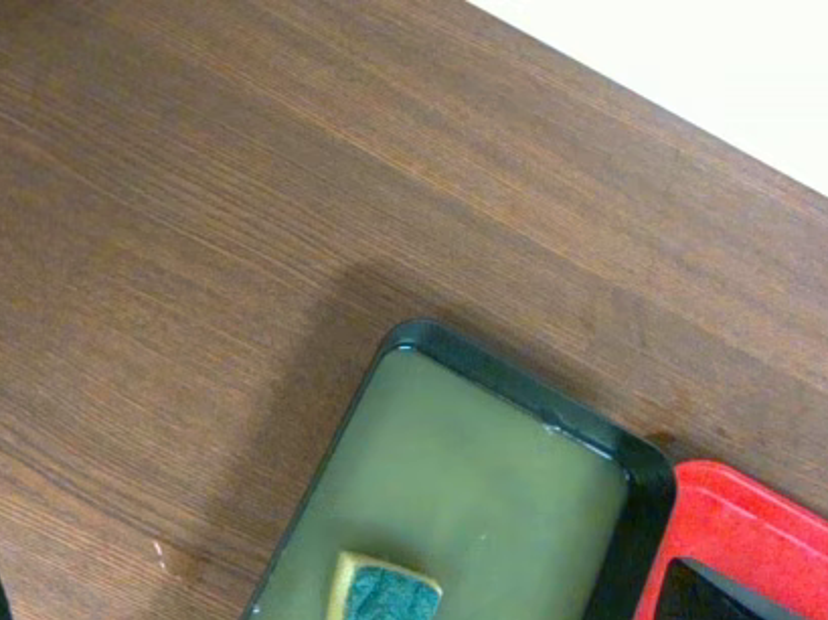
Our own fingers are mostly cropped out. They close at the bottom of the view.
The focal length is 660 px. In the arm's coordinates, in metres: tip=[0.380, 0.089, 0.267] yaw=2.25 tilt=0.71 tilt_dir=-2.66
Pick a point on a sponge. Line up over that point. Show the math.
Sponge: pixel (383, 604)
Going straight down, the gripper lands at: (253, 544)
Error right in the image ≈ 0.067 m
Error up in the image ≈ -0.030 m
Image right, in the arm's axes = (cos(yaw), sin(yaw)) = (cos(2.25), sin(2.25)) = (-0.628, 0.778)
Image up, in the arm's axes = (-sin(yaw), cos(yaw)) = (-0.778, -0.628)
Move = error right * image right + error up * image up = 0.067 * (-0.628, 0.778) + (-0.030) * (-0.778, -0.628) = (-0.019, 0.071) m
Target = tip + move = (0.380, 0.089) + (-0.019, 0.071) = (0.361, 0.160) m
Length of the move = sqrt((-0.019)^2 + 0.071^2) = 0.073 m
Lined up already (within 0.02 m)? 0.073 >= 0.02, so no
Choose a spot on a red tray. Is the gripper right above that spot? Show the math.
Red tray: pixel (737, 527)
Going straight down, the gripper lands at: (253, 544)
Error right in the image ≈ 0.302 m
Error up in the image ≈ 0.009 m
Image right, in the arm's axes = (cos(yaw), sin(yaw)) = (cos(2.25), sin(2.25)) = (-0.628, 0.778)
Image up, in the arm's axes = (-sin(yaw), cos(yaw)) = (-0.778, -0.628)
Move = error right * image right + error up * image up = 0.302 * (-0.628, 0.778) + 0.009 * (-0.778, -0.628) = (-0.197, 0.229) m
Target = tip + move = (0.380, 0.089) + (-0.197, 0.229) = (0.183, 0.318) m
Length of the move = sqrt((-0.197)^2 + 0.229^2) = 0.302 m
Lined up (within 0.02 m)? 0.302 >= 0.02, so no
